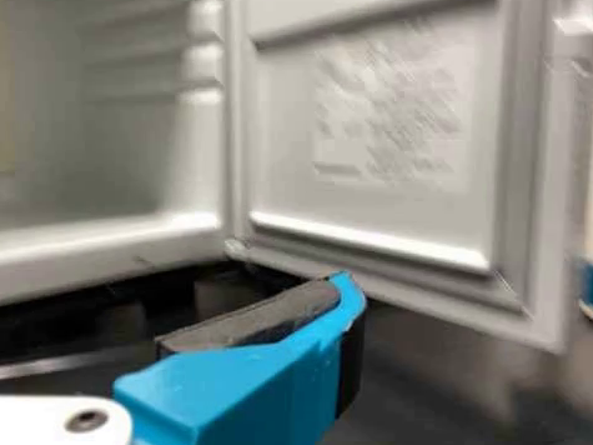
| camera-to-point at x=117, y=370 distance | 0.415 m |
| the point at x=428, y=100 to the point at x=64, y=90 dist | 0.534 m |
| depth of the point at x=428, y=100 | 0.407 m |
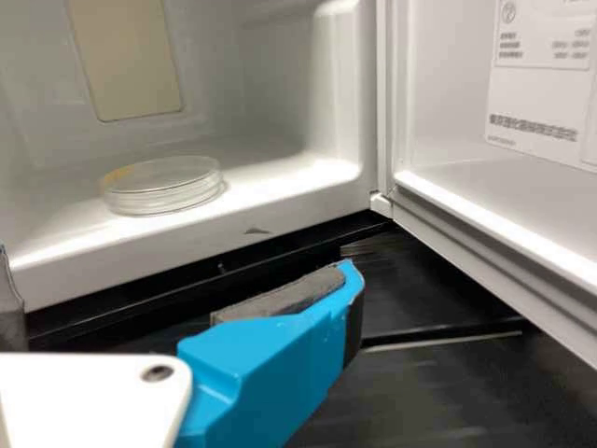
| camera-to-point at x=456, y=95 distance | 0.260 m |
| the point at x=313, y=222 to the point at x=558, y=76 dist | 0.224 m |
| depth of the point at x=313, y=222 | 0.376 m |
